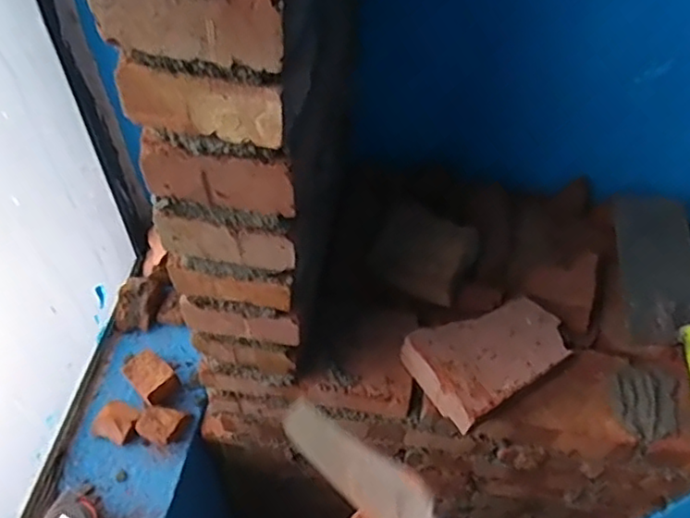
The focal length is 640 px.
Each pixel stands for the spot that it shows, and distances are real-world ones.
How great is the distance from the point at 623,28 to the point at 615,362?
353 mm

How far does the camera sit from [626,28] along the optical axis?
0.660 m

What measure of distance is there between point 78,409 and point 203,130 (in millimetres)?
573

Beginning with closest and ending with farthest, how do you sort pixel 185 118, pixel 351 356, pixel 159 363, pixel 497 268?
1. pixel 185 118
2. pixel 351 356
3. pixel 497 268
4. pixel 159 363

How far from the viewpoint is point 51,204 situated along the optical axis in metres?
0.705

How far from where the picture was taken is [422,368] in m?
0.642

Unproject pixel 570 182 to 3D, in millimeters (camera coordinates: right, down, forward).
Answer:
(287, -97, 816)

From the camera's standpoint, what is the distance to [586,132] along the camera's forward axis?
2.499ft

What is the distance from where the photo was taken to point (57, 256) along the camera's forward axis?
737 mm

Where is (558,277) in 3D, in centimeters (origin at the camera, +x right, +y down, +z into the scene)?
(24.1, 2.1, 72.2)

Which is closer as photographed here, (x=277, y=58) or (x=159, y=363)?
(x=277, y=58)

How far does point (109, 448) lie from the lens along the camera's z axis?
31.81 inches

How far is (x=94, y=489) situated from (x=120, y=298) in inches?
9.99

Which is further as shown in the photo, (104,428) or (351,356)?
(104,428)

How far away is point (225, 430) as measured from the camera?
0.797 meters

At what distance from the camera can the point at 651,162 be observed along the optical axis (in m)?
0.761

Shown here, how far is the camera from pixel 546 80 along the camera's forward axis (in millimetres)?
728

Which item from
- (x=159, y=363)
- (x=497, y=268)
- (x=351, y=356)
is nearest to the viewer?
(x=351, y=356)

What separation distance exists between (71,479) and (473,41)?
70.0cm

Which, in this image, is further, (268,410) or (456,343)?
(268,410)

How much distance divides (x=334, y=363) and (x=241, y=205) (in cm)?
27.2

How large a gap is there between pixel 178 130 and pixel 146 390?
1.746ft

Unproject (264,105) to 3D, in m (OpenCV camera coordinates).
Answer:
(-0.046, -0.088, 0.369)
